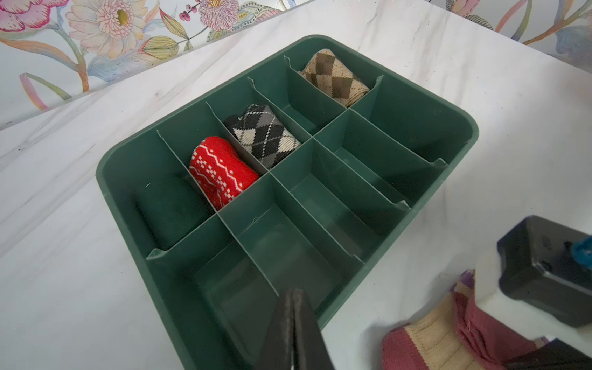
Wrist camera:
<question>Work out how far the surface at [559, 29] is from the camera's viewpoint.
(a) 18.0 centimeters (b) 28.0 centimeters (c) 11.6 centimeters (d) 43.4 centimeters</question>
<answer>d</answer>
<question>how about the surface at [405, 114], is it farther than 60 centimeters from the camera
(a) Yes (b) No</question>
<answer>b</answer>
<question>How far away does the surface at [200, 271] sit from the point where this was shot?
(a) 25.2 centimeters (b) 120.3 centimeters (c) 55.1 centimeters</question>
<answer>a</answer>
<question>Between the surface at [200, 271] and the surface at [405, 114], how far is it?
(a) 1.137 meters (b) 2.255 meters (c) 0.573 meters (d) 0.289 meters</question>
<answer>d</answer>
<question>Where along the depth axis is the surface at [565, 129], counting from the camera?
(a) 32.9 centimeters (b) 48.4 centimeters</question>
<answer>a</answer>
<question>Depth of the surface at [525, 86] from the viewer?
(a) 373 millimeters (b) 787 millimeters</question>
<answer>a</answer>
